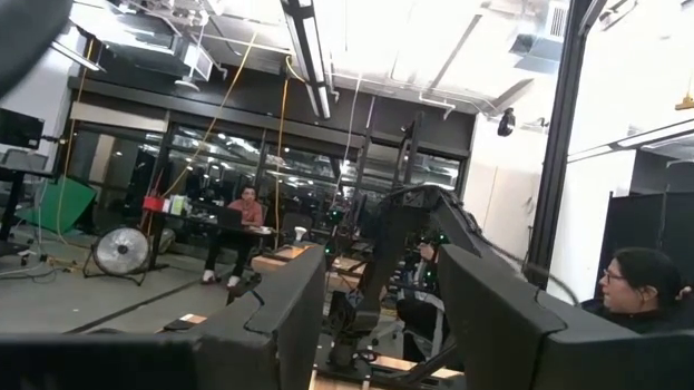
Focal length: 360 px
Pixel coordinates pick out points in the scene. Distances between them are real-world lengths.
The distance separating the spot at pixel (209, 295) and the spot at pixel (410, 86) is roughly 11.3 ft.
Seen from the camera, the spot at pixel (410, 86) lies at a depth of 15.3 ft.
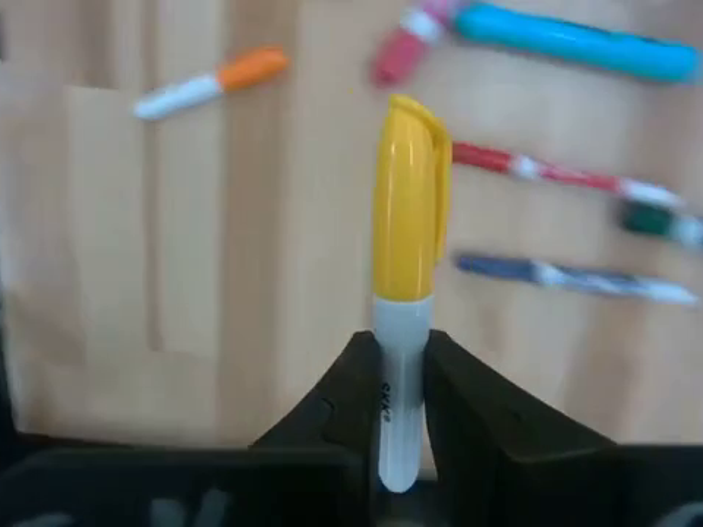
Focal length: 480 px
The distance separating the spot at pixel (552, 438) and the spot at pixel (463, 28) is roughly 0.7 ft.
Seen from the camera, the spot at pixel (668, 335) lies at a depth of 0.9 ft.
